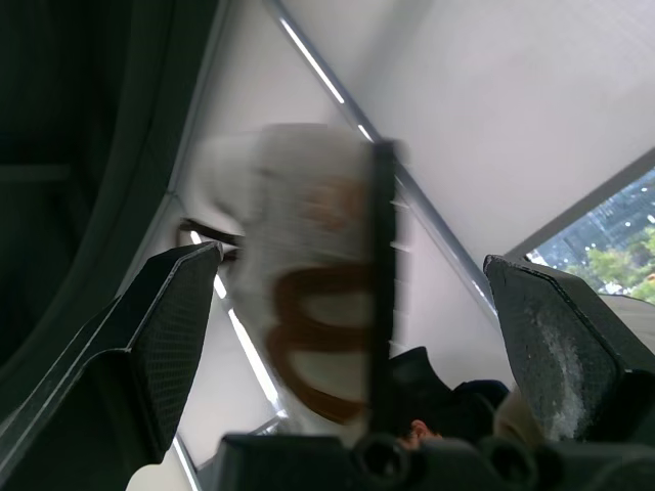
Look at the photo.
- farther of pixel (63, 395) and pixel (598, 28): Pixel (598, 28).
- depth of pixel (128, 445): 6.8 centimeters.
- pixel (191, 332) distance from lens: 8.5 centimeters.
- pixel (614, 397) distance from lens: 6.2 centimeters.
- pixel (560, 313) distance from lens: 7.5 centimeters.
